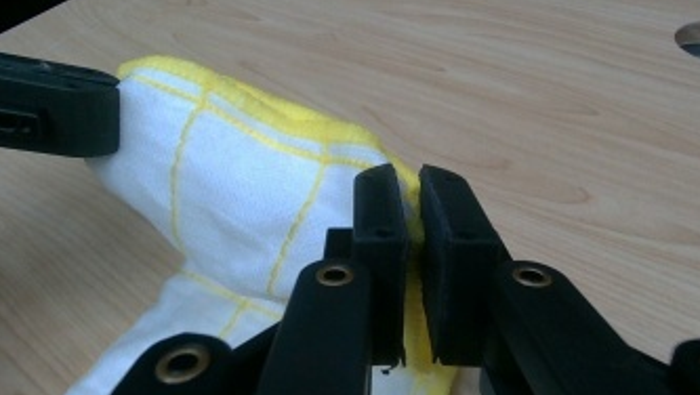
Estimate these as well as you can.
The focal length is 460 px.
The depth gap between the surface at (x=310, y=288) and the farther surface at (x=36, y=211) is 205 millimeters.
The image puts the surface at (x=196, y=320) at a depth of 195 millimeters.
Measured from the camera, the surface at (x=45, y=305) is 227 millimeters away.
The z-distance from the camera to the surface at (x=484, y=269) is 75 millimeters.
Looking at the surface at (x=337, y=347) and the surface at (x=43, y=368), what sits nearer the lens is the surface at (x=337, y=347).
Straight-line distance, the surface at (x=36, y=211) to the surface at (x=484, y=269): 286 millimeters.
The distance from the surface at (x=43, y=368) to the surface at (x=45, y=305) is 34 millimeters.
